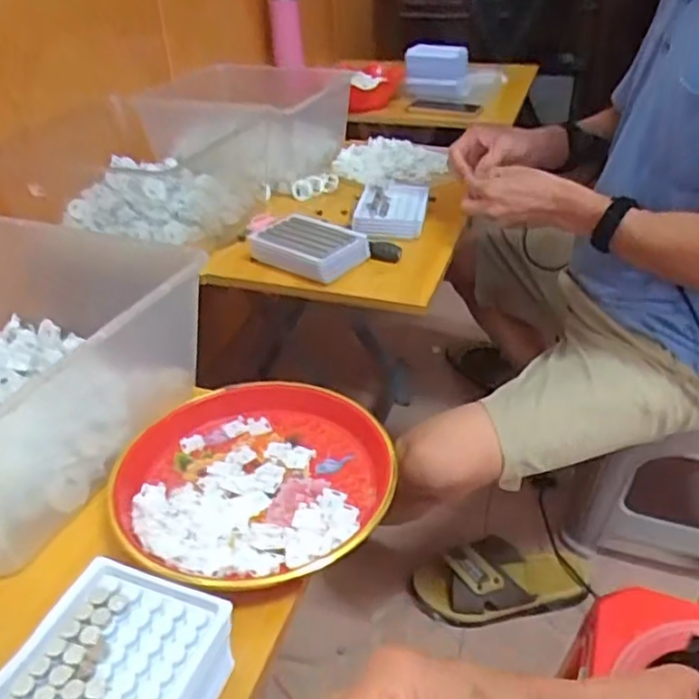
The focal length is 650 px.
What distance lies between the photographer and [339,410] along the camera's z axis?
58.9 cm

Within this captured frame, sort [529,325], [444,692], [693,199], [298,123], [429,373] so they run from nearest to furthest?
[444,692] → [693,199] → [298,123] → [529,325] → [429,373]

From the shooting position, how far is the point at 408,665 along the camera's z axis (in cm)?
24.4

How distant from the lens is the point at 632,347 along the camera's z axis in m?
0.84

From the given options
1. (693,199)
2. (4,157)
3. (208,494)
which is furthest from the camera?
(4,157)

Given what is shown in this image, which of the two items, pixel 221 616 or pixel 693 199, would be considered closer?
pixel 221 616

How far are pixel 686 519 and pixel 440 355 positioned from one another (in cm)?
61.4

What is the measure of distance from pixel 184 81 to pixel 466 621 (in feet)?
3.23

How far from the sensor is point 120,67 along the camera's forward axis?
3.967 feet

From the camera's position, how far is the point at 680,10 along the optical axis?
75.5 cm

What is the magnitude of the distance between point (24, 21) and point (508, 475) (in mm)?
1126

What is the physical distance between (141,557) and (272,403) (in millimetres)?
194

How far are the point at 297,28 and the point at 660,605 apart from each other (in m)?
1.20

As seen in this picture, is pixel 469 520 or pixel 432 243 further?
pixel 469 520

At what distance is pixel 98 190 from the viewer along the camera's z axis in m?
0.93

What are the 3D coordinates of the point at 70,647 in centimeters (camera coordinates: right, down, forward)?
(-15.2, 16.3, 35.8)

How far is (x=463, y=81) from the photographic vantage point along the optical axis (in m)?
1.40

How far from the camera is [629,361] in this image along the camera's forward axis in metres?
0.83

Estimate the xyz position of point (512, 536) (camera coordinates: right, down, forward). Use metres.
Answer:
(0.274, 0.315, 1.103)

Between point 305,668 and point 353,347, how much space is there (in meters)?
0.61

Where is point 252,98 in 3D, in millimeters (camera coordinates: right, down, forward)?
(-170, -441, 1145)

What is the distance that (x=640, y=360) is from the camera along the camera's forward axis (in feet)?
2.73

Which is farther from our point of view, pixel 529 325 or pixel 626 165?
pixel 529 325
